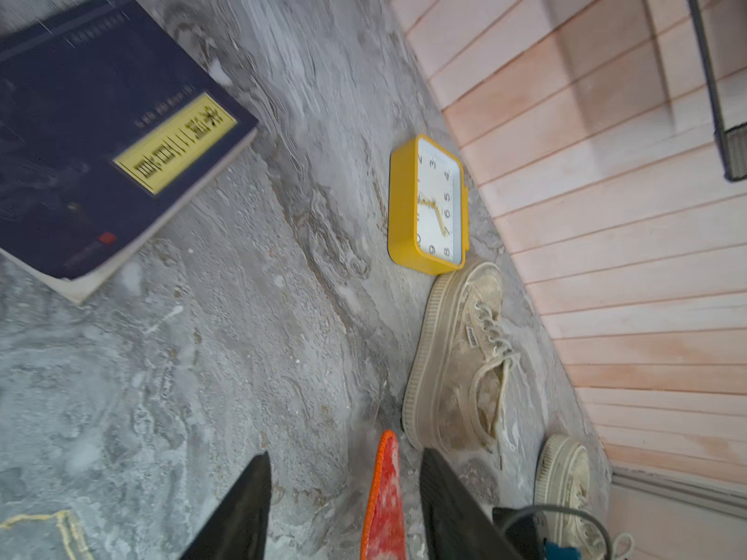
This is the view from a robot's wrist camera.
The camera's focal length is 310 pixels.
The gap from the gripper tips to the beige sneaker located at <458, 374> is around 26 centimetres.
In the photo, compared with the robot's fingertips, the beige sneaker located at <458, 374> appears higher.
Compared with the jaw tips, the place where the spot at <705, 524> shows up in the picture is lower.
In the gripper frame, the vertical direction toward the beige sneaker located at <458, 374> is down.
